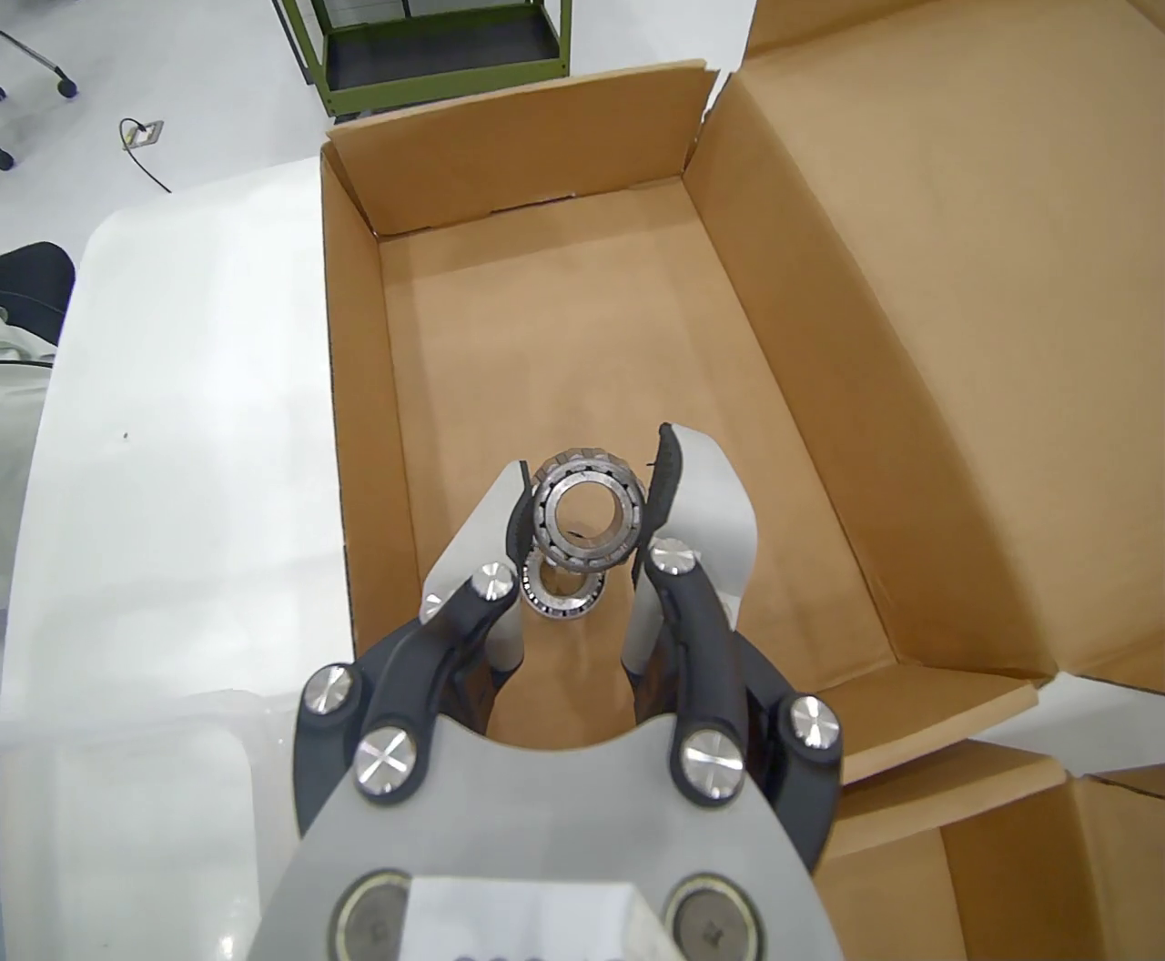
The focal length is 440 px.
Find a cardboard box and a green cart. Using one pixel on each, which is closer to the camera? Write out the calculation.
Cardboard box: pixel (548, 265), depth ≈ 25.4 cm
Green cart: pixel (410, 51), depth ≈ 109.7 cm
Depths: 25.4 < 109.7
Answer: cardboard box
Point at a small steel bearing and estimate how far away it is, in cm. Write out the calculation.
Pixel: (580, 465)
Edge pixels: (589, 448), (589, 571)
Span in the image = 571 - 448 = 123 px
Real span ≈ 3.5 cm
Depth = focal length * real span / span in the image = 440 * 3.5 / 123 = 12.5 cm
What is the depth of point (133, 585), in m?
0.207
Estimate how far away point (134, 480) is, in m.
0.226
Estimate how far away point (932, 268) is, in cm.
16.2
